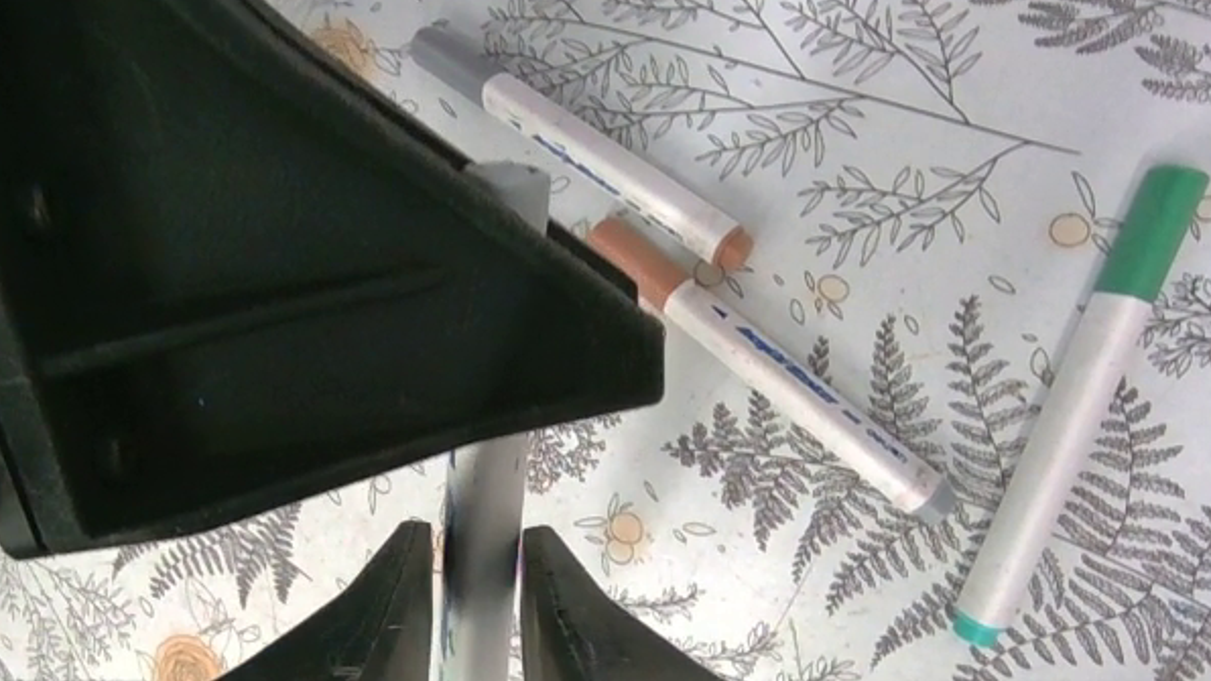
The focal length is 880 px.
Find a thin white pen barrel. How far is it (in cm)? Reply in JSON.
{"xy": [1116, 314], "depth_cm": 20.6}
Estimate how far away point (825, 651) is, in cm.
24.9
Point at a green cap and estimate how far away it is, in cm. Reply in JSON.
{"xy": [1171, 192], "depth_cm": 20.0}
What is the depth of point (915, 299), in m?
0.231
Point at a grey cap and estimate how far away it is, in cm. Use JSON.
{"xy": [439, 49], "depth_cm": 27.7}
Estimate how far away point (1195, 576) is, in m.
0.212
